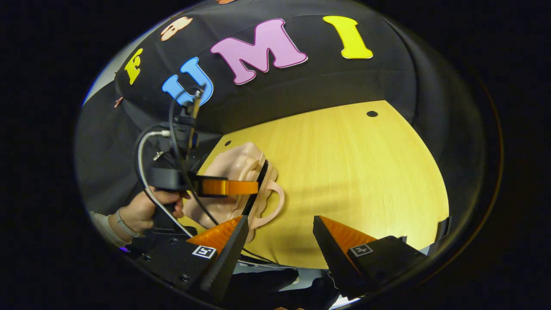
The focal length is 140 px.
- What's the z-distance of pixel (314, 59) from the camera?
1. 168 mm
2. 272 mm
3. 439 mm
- 3.
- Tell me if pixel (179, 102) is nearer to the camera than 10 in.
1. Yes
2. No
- 2.
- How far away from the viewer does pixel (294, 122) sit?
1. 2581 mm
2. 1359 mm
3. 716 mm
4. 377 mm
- 3.
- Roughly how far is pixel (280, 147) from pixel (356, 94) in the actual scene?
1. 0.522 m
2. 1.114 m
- 1.
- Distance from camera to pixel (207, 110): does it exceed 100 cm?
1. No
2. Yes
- 1.
